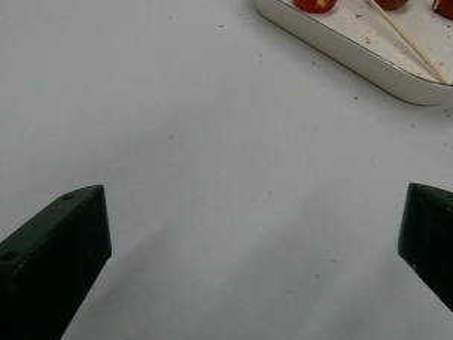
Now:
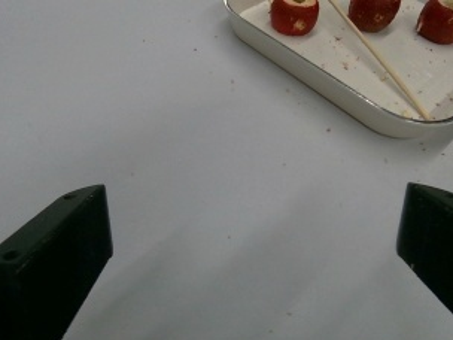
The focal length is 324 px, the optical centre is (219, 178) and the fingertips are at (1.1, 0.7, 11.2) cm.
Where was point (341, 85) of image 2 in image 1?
[369, 53]
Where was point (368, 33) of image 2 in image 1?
[387, 11]
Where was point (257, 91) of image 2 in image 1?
[283, 63]
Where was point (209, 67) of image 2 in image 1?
[235, 42]
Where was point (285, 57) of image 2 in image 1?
[310, 29]
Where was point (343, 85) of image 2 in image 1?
[370, 52]
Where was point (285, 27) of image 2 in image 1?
[307, 5]
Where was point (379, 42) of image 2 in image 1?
[398, 19]
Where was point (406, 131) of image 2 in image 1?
[431, 98]
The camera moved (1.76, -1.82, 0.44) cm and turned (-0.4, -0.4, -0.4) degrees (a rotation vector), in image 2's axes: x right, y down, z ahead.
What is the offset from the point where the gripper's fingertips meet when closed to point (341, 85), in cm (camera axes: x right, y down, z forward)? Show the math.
In image 1: (369, 53)
Lens distortion: small
Without the rotation = (369, 53) rotated by (0.4, 0.4, 0.4) degrees = (373, 51)
Disparity in y = 51 − 85 = -34 px
Pixels from centre = 51 − 178 = -127 px
Depth = (focal length × move down − pixels from centre × move ahead) / disparity = (324 × (-1.82) − (-127) × 0.44) / (-34) = (-589.68 − (-55.88)) / (-34) = -533.8 / (-34) = 15.7 cm
Right of the camera = (x − centre x) × depth / focal length = (341 − 219) × 15.7 / 324 = 5.9 cm
Down from the camera = (y − centre y) × depth / focal length = (85 − 178) × 15.7 / 324 = -4.5 cm
From the fingertips = (right, down, depth) − fingertips = (5.9, -4.5, 15.7) − (1.1, 0.7, 11.2) = (4.8, -5.2, 4.5) cm
Between the fingers? no
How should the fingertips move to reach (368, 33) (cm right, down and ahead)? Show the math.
In image 1: (387, 11)
Lens distortion: small
Without the rotation = (387, 11) rotated by (0.4, 0.4, 0.4) degrees = (392, 9)
Disparity in x = 392 − 368 = 24 px
Pixels from centre = 392 − 219 = 173 px
Depth = (focal length × move right − pixels from centre × move ahead) / disparity = (324 × 1.76 − 173 × 0.44) / 24 = (570.24 − 76.12) / 24 = 494.12 / 24 = 20.6 cm
Right of the camera ≈ 9.6 cm
Down from the camera ≈ -9.3 cm
From the fingertips = (right, down, depth) − fingertips = (9.6, -9.3, 20.6) − (1.1, 0.7, 11.2) = (8.5, -10.0, 9.4) cm
Between the fingers? no
